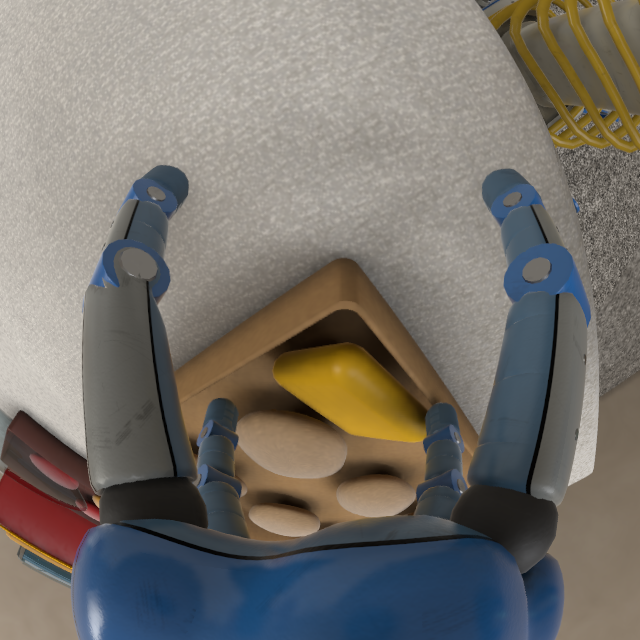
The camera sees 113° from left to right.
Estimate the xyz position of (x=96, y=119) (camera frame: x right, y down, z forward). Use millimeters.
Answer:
(-126, -113, 129)

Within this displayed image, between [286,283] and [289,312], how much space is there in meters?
0.03

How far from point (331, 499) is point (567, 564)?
1.57 metres

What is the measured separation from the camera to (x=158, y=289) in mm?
65

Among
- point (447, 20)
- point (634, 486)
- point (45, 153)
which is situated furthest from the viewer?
point (634, 486)

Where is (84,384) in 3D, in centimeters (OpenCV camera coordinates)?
(-4.2, 1.2, 4.7)

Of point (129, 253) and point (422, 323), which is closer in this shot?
point (129, 253)

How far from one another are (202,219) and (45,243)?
0.444 ft

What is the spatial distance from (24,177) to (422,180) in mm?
258

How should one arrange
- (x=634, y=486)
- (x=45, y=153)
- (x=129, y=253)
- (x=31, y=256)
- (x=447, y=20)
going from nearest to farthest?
1. (x=129, y=253)
2. (x=447, y=20)
3. (x=45, y=153)
4. (x=31, y=256)
5. (x=634, y=486)

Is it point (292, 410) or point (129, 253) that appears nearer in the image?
point (129, 253)

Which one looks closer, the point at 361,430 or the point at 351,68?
the point at 351,68

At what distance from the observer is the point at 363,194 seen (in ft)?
0.51

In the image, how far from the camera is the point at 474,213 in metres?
0.16

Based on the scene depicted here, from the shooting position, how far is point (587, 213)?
0.81 m

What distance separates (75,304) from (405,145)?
252 mm

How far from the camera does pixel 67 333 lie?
8.75 inches

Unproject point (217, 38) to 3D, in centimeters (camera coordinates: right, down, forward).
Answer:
(-4.9, -13.5, 10.9)

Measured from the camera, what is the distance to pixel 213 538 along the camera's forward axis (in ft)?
0.12

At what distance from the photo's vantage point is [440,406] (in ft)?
0.54

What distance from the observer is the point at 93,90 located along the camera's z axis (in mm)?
118

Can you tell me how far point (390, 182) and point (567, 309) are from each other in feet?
0.41

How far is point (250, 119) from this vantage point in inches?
5.33
